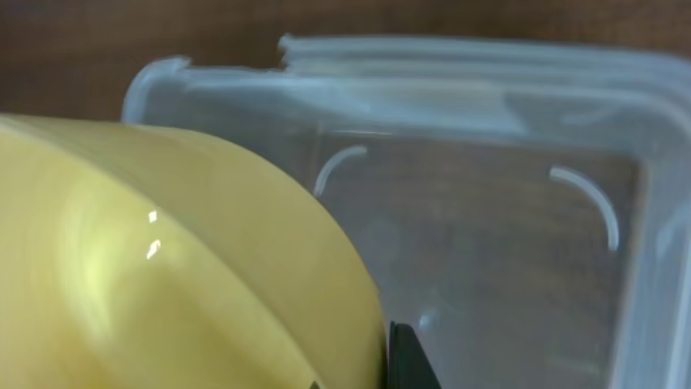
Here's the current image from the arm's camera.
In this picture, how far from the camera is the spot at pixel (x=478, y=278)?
196 millimeters

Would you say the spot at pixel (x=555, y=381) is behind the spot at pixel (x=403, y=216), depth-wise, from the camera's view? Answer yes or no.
no

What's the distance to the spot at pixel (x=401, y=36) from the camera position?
217 millimeters

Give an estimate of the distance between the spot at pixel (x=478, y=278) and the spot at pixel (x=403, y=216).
46 millimeters

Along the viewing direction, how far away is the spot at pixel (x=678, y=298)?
155 millimeters

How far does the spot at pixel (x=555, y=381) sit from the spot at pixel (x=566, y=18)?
150 millimeters

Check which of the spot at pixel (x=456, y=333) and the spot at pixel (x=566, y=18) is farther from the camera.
the spot at pixel (x=456, y=333)

